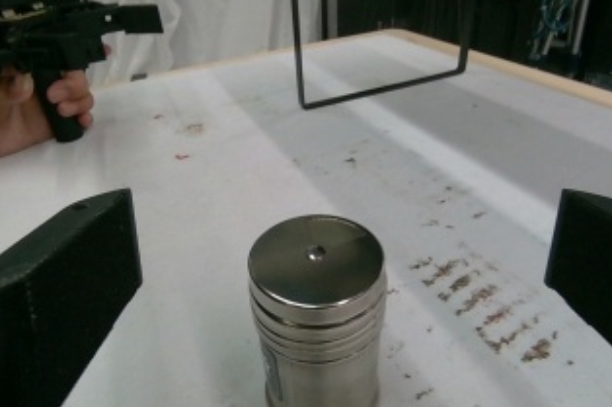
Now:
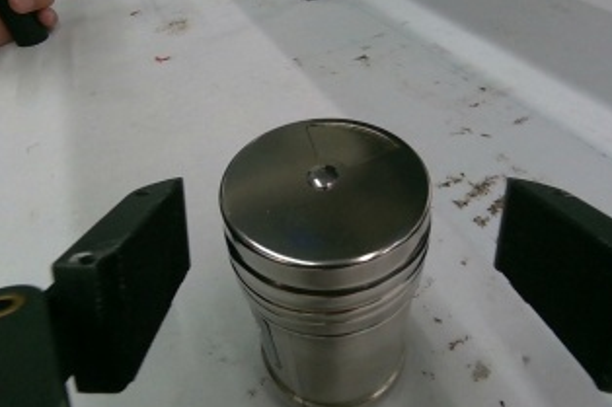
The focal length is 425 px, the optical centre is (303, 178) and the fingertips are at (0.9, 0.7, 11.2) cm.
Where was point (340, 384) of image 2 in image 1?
out of view
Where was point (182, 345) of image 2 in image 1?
[199, 395]
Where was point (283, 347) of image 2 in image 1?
[285, 377]
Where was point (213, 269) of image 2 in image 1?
[226, 332]
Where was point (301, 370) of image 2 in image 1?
[298, 399]
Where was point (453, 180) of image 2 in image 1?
[422, 263]
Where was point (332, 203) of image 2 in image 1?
[321, 269]
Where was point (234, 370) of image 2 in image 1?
out of view
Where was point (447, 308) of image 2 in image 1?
[415, 366]
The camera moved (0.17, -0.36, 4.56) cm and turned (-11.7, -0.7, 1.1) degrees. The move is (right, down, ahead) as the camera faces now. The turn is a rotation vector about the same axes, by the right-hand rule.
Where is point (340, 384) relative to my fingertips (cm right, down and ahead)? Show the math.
Same point in image 1: out of view, so can't triangulate
Depth: about 10.4 cm
Right of the camera = (x - centre x) * depth / focal length = (340 - 303) * 10.4 / 425 = 0.9 cm
Down from the camera = (y - centre y) * depth / focal length = (384 - 178) * 10.4 / 425 = 5.0 cm
From the fingertips = (right, down, depth) - fingertips = (0.9, 5.0, 10.4) - (0.9, 0.7, 11.2) = (0.0, 4.3, -0.8) cm
Is that point where the fingertips would close? no
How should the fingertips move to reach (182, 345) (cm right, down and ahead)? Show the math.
Same point in image 1: (199, 395)
Lens distortion: small
Without the rotation = (199, 395) rotated by (11.7, 0.7, -1.1) degrees = (215, 296)
Disparity in y = 296 - 345 = -49 px
Pixels from centre = 296 - 178 = 118 px
Depth = (focal length * move down - pixels from centre * move ahead) / disparity = (425 * (-0.36) - 118 * 4.56) / (-49) = (-153 - 538.08) / (-49) = -691.08 / (-49) = 14.1 cm
Right of the camera = (x - centre x) * depth / focal length = (182 - 303) * 14.1 / 425 = -4.0 cm
Down from the camera = (y - centre y) * depth / focal length = (345 - 178) * 14.1 / 425 = 5.5 cm
From the fingertips = (right, down, depth) - fingertips = (-4.0, 5.5, 14.1) - (0.9, 0.7, 11.2) = (-4.9, 4.8, 2.9) cm
Is that point where the fingertips would close? no
